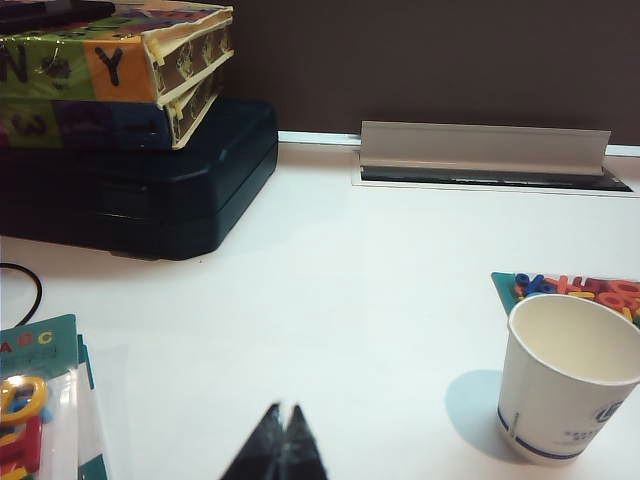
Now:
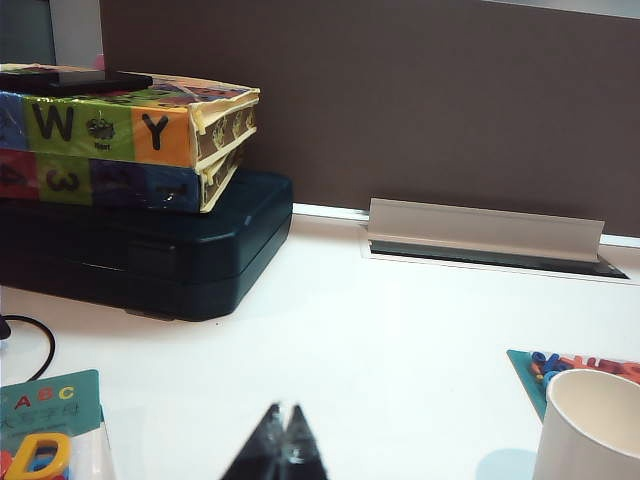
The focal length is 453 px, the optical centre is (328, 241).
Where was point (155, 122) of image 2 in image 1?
[109, 56]
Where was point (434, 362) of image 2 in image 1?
[416, 289]
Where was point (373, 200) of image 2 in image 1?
[365, 123]
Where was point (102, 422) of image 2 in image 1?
[82, 363]
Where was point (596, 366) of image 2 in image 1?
[582, 285]
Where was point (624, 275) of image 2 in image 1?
[627, 188]
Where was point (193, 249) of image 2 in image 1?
[165, 189]
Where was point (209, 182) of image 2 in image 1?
[178, 116]
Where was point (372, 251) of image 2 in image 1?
[363, 178]
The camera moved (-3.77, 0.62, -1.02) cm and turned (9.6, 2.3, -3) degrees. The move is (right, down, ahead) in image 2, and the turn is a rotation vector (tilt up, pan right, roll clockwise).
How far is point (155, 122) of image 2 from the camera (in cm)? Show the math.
Same point in image 1: (109, 56)
Lens distortion: small
With the camera's turn undone = (109, 56) rotated by (-9.6, -2.3, 3) degrees = (107, 126)
Disparity in x = 107 - 155 = -48 px
Pixels from centre = 107 - 328 = -221 px
Depth = (focal length · move right - pixels from centre · move ahead) / disparity = (453 · (-3.77) - (-221) · (-1.02)) / (-48) = (-1707.81 - 225.42) / (-48) = -1933.23 / (-48) = 40.3 cm
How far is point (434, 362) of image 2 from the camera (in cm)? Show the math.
Same point in image 1: (416, 289)
Lens distortion: small
With the camera's turn undone = (416, 289) rotated by (-9.6, -2.3, 3) degrees = (395, 372)
Disparity in x = 395 - 434 = -39 px
Pixels from centre = 395 - 328 = 67 px
Depth = (focal length · move right - pixels from centre · move ahead) / disparity = (453 · (-3.77) - 67 · (-1.02)) / (-39) = (-1707.81 - (-68.34)) / (-39) = -1639.47 / (-39) = 42.0 cm
